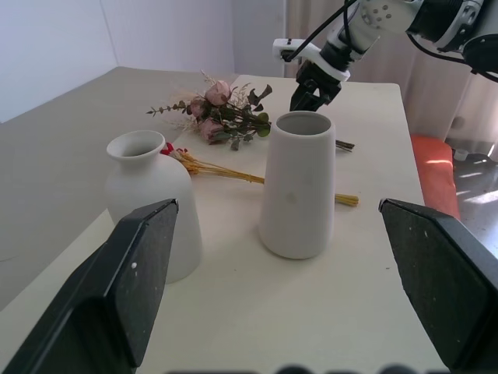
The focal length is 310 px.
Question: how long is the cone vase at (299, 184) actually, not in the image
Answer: 14.8 centimeters

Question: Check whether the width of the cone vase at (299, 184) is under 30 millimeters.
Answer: nope

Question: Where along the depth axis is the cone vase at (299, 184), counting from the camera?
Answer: 27.5 centimeters

